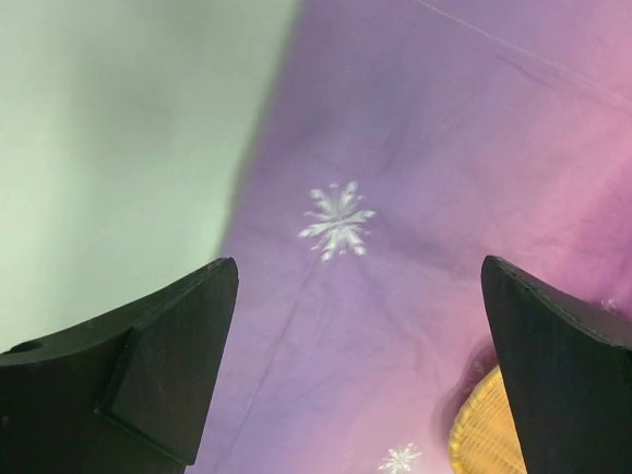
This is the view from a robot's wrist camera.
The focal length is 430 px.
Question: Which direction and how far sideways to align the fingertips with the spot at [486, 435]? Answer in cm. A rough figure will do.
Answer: 10 cm right.

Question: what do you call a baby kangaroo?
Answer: a joey

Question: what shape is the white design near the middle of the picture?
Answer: it's shaped like a snowflake.

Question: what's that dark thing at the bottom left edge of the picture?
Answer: a gripper finger

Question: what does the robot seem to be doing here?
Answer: moving its open gripper over a cloth

